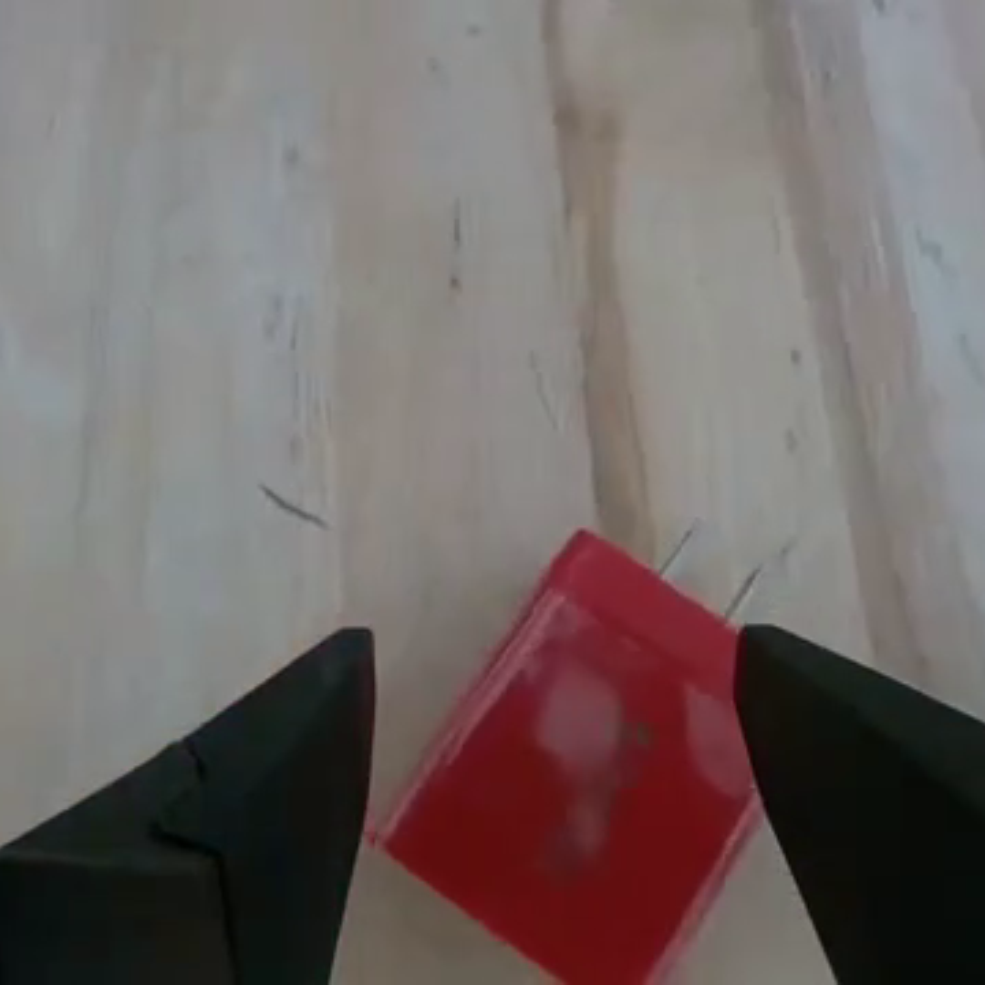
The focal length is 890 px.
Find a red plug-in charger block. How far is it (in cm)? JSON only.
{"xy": [586, 767], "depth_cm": 12.4}
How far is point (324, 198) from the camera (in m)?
0.18
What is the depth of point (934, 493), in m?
0.17
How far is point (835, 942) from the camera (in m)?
0.08
